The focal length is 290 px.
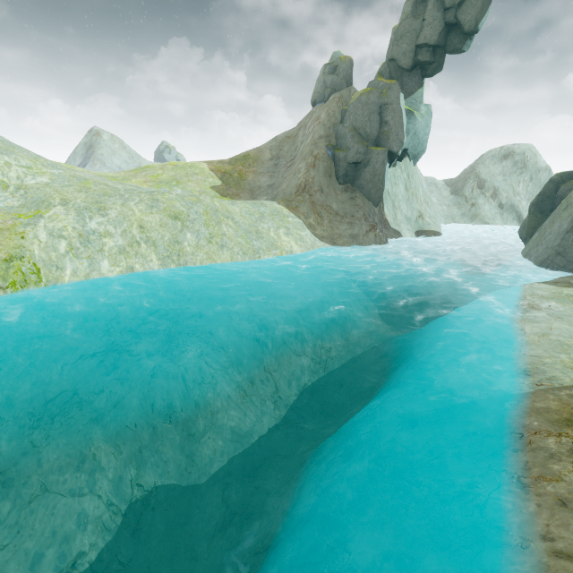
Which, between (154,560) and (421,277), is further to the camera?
(421,277)

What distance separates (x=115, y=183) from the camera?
2092cm

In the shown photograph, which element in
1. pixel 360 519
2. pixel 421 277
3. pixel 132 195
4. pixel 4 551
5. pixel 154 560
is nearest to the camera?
pixel 360 519

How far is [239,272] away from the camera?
1777cm

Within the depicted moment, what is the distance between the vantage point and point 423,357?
11.4 m

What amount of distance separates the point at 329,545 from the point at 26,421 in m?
11.1

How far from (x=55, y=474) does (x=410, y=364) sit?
13.4 metres

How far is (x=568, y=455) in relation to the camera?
16.0 ft

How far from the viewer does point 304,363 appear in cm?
1669

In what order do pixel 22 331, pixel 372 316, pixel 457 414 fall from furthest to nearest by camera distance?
pixel 372 316
pixel 22 331
pixel 457 414

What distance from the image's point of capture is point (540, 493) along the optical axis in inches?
177

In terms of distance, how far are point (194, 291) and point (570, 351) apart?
15496 mm

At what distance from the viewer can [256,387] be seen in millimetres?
14125

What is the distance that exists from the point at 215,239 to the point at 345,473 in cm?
1504

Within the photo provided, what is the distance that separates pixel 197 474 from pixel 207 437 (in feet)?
4.26

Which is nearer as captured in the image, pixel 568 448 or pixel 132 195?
pixel 568 448

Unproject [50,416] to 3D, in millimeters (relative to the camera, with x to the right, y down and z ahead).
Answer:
(-8530, 4710, 10359)

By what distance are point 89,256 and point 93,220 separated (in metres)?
2.27

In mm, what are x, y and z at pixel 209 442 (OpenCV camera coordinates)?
(-3195, 6446, 11820)

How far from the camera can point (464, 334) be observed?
11219 mm

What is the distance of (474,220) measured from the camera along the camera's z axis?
45.7 metres

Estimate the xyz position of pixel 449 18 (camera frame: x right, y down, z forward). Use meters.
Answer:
(14.52, -23.82, 25.45)

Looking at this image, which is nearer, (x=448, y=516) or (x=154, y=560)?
(x=448, y=516)
